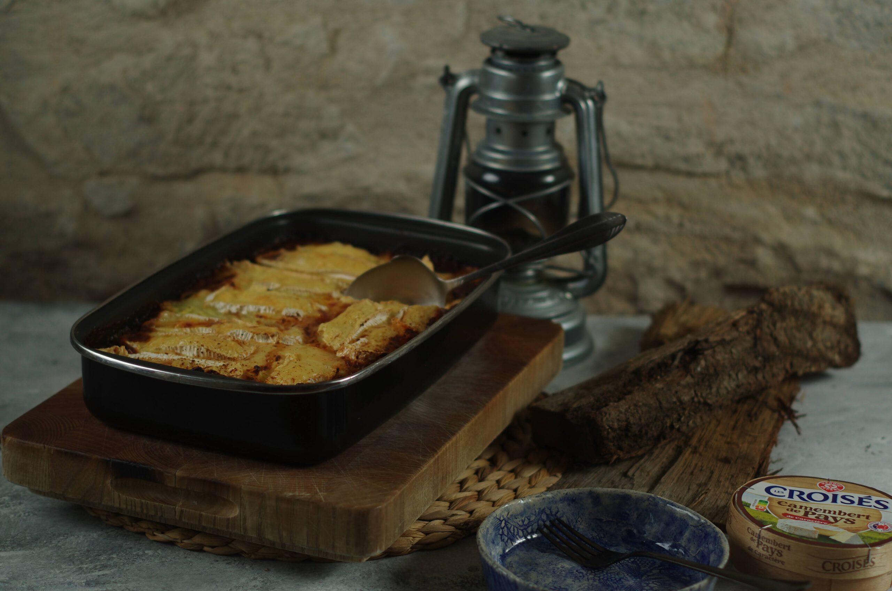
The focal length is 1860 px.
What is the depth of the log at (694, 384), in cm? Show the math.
Opposite edges: (534, 441), (853, 307)
Actual span ≈ 27.4 cm
Apparent span = sqrt((853 - 534)^2 + (441 - 307)^2) = 346 px
Depth = focal length * actual span / apparent span = 1860 * 27.4 / 346 = 147.3 cm
